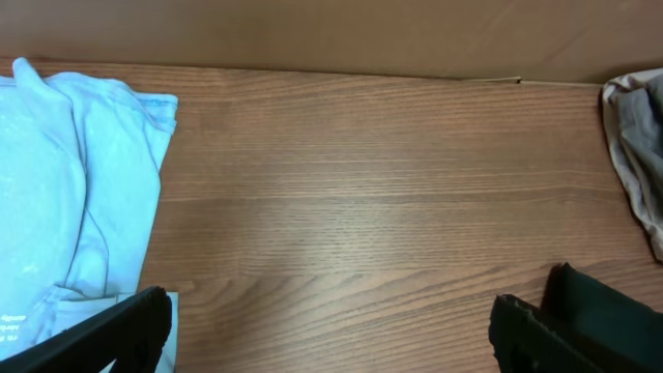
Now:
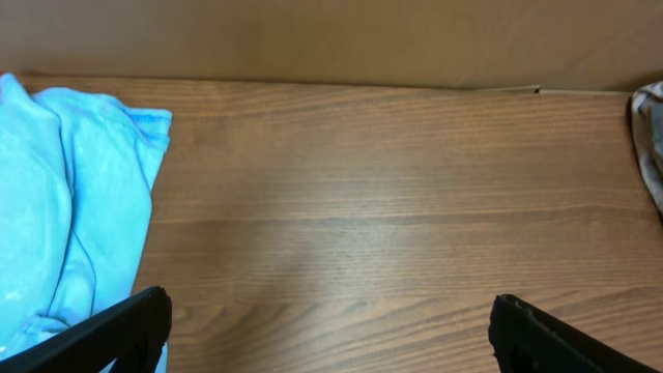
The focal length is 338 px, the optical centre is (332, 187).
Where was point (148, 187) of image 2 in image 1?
[157, 167]
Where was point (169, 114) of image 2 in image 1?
[175, 99]
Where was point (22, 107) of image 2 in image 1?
[34, 90]
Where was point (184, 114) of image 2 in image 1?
[189, 99]
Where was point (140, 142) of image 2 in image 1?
[148, 125]
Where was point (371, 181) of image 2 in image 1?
[366, 163]
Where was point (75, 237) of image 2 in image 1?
[88, 214]
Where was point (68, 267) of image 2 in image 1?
[83, 242]
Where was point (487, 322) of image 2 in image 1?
[473, 292]
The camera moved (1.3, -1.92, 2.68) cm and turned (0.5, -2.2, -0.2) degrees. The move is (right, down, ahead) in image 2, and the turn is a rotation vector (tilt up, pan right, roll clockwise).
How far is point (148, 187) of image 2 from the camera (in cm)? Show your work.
In image 1: (157, 167)
Lens distortion: small
With the camera's turn undone = (157, 167) rotated by (-0.5, 2.2, 0.2) degrees = (173, 170)
Shift in x = 173 - 148 = 25 px
Pixels from centre = 173 - 332 = -159 px
Depth = (focal length · move right - pixels from centre · move ahead) / shift = (338 · 1.3 - (-159) · 2.68) / 25 = (439.4 - (-426.12)) / 25 = 865.52 / 25 = 34.6 cm
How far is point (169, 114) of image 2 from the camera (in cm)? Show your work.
In image 1: (175, 99)
Lens distortion: small
With the camera's turn undone = (175, 99) rotated by (-0.5, 2.2, 0.2) degrees = (191, 103)
Shift in x = 191 - 169 = 22 px
Pixels from centre = 191 - 332 = -141 px
Depth = (focal length · move right - pixels from centre · move ahead) / shift = (338 · 1.3 - (-141) · 2.68) / 22 = (439.4 - (-377.88)) / 22 = 817.28 / 22 = 37.1 cm
